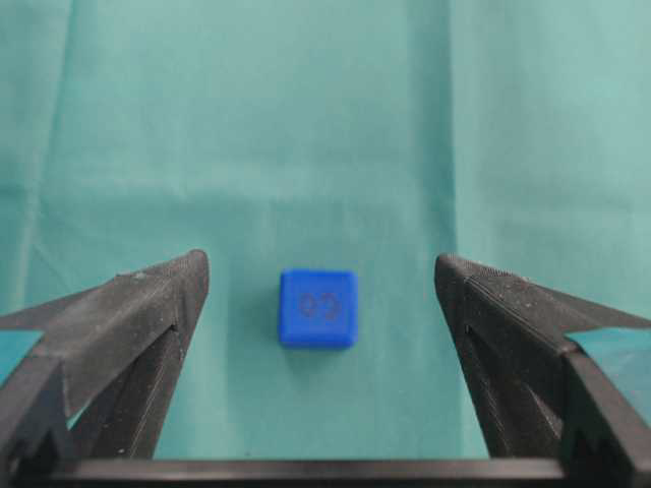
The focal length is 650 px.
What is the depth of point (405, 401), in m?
0.350
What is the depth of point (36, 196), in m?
0.371
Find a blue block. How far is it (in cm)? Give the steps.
Pixel: (316, 306)
Edge pixels: (279, 307), (357, 310)
Size in the image = √((357 − 279)² + (310 − 307)²) = 78 px
Physical size ≈ 3.8 cm
Distance from the camera = focal length × physical size ÷ size in the image = 650 × 3.8 ÷ 78 = 31.7 cm
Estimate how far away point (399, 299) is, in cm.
36.4
